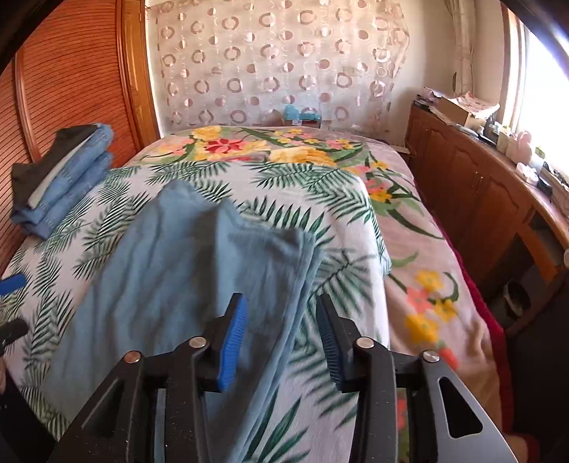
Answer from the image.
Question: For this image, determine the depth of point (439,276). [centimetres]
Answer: The distance from the camera to point (439,276) is 50.5 cm.

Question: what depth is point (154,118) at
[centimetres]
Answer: In camera coordinates, point (154,118) has a depth of 182.4 cm.

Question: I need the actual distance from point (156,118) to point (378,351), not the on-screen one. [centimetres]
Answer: Between point (156,118) and point (378,351), the distance is 249.5 cm.

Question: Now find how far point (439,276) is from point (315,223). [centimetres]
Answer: The segment joining point (315,223) and point (439,276) has a length of 46.7 cm.

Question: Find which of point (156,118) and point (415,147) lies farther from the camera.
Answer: Looking at point (156,118) and point (415,147), the one further back is point (156,118).

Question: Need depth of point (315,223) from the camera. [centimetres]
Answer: Point (315,223) appears at a camera distance of 25.3 cm.

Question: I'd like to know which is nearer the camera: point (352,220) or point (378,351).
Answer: For point (352,220) versus point (378,351), closer to the camera is point (378,351).

